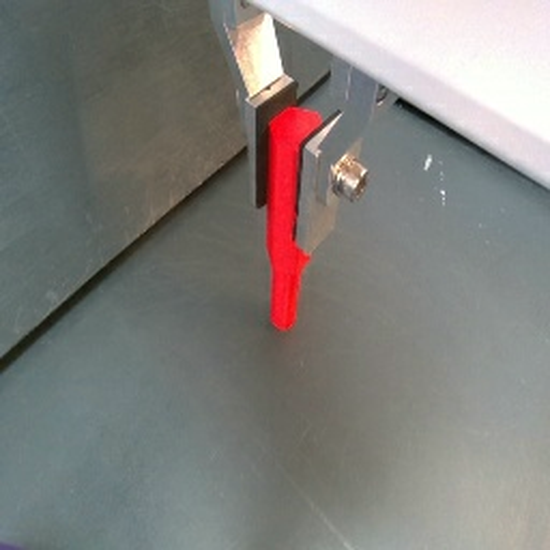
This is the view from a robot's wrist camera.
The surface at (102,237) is 0.018 metres above the work surface.
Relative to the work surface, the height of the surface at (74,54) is 0.075 metres.
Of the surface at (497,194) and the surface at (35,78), the surface at (497,194) is lower.
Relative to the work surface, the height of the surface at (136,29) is 0.073 metres.
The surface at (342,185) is 0.093 metres above the work surface.
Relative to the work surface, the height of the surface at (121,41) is 0.071 metres.
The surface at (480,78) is 0.142 metres above the work surface.
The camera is 0.173 metres above the work surface.
